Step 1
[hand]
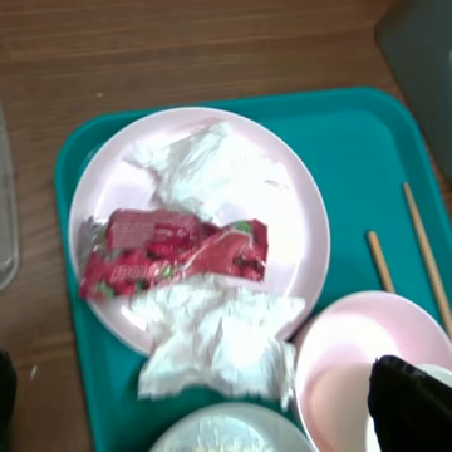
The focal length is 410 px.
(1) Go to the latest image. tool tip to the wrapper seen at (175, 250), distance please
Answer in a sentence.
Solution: I'd put it at 17.2 cm.
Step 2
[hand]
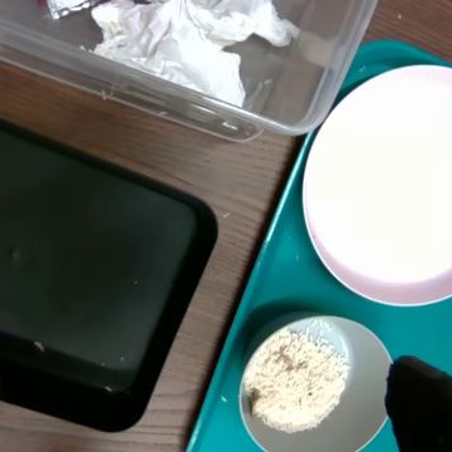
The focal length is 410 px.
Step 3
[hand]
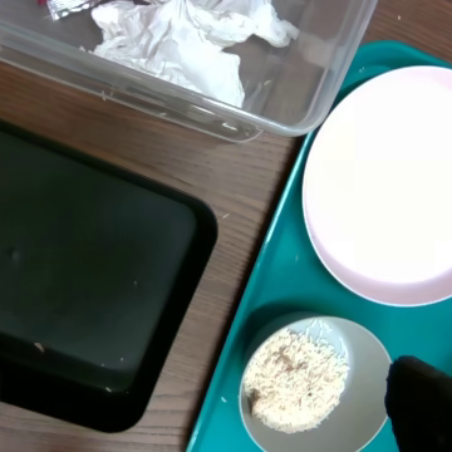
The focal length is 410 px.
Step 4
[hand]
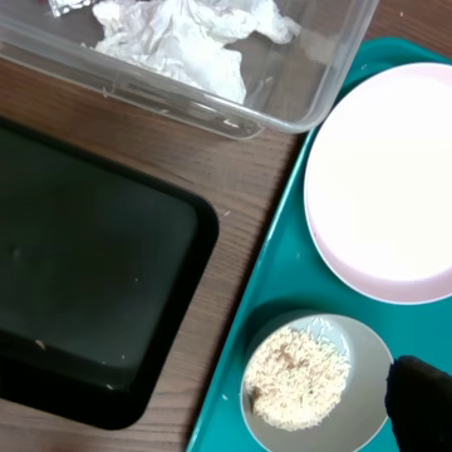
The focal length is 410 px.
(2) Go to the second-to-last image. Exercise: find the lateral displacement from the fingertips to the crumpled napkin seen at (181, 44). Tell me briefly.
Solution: 0.9 cm left, approximately.
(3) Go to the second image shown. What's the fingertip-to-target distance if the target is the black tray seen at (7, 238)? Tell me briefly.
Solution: My estimate: 25.9 cm.
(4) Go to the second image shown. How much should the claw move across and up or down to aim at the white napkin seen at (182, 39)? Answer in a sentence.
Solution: Slide 0.8 cm left and 6.5 cm up.
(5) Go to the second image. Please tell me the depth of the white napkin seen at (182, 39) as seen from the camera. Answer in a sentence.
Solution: I'd estimate 26.9 cm.
